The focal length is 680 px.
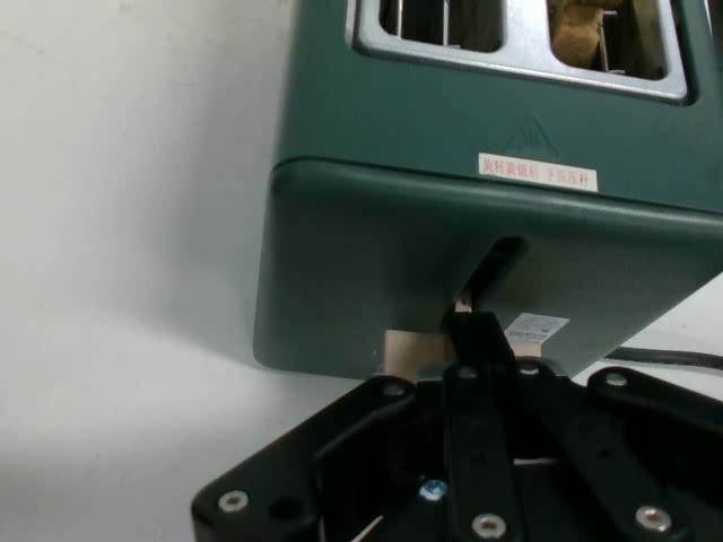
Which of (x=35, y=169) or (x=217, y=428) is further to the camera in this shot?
(x=35, y=169)

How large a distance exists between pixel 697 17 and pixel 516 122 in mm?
79

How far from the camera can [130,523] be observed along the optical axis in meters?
0.274

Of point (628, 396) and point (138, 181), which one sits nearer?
point (628, 396)

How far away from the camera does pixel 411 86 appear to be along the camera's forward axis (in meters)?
0.177

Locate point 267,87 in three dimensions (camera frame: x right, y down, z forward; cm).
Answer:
(-5.2, -10.0, 37.5)

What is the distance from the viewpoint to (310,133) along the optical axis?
0.167m

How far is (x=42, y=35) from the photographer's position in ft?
1.198

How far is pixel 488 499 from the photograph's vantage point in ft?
0.327

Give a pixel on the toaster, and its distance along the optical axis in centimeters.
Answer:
(373,259), 19.3 centimeters

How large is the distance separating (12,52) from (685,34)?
320 mm

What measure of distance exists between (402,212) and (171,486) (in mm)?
176

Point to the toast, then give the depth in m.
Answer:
[582,29], 0.217 m

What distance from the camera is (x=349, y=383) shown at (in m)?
0.311

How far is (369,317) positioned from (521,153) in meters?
0.086

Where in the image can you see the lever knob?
(403, 353)

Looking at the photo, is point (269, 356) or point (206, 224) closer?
point (269, 356)

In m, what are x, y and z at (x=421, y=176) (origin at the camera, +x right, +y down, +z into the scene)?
(0.015, -0.023, 0.167)

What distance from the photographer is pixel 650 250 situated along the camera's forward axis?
17.9 cm

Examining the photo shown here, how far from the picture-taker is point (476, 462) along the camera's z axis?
11.0 centimetres
